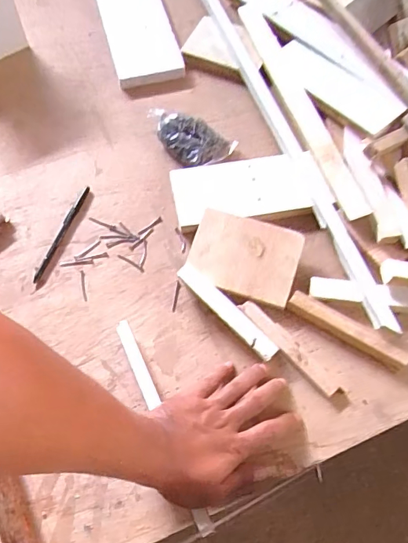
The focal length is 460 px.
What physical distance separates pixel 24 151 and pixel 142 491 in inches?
18.35

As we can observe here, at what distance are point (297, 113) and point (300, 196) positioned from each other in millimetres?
155

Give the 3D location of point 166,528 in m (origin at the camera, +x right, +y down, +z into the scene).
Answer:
(-0.037, 0.250, 0.434)

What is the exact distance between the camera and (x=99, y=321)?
53.1cm

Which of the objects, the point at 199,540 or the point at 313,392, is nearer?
the point at 313,392

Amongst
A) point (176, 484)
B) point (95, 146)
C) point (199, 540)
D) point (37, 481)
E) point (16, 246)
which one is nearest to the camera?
point (176, 484)

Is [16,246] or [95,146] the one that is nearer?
[16,246]

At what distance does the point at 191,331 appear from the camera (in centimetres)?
52.8

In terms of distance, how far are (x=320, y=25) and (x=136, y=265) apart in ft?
1.469

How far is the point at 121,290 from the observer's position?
55.0 centimetres

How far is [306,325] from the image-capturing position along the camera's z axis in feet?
1.752

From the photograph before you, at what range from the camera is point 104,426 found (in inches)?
12.09

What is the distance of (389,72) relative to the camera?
624 millimetres

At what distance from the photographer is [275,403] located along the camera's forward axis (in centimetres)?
49.3

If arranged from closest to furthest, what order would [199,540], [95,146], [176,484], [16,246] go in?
1. [176,484]
2. [16,246]
3. [95,146]
4. [199,540]

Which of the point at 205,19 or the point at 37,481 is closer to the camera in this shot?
the point at 37,481

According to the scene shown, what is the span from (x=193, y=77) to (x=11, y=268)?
382 millimetres

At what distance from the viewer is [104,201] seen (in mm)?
605

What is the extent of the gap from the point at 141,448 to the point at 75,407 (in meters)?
0.101

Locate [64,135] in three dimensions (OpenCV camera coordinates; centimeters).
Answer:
(-19.8, -19.1, 65.0)

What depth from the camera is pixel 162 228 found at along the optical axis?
587 millimetres

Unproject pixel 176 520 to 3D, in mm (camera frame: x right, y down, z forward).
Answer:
(-27, 243, 436)

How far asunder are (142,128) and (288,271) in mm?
295
